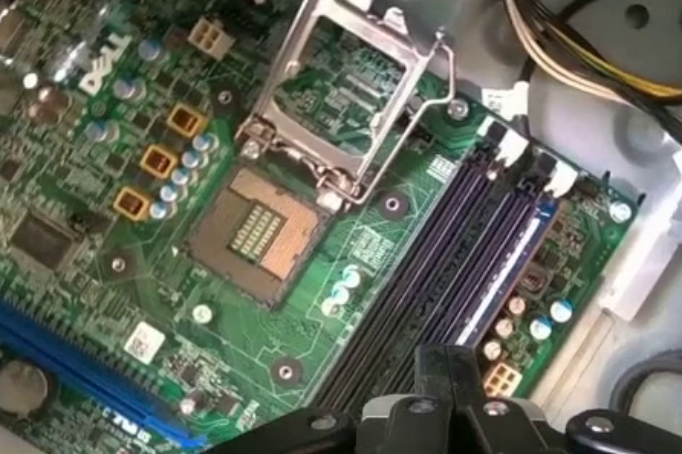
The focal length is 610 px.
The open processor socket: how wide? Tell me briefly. I'd say 4.0 centimeters.
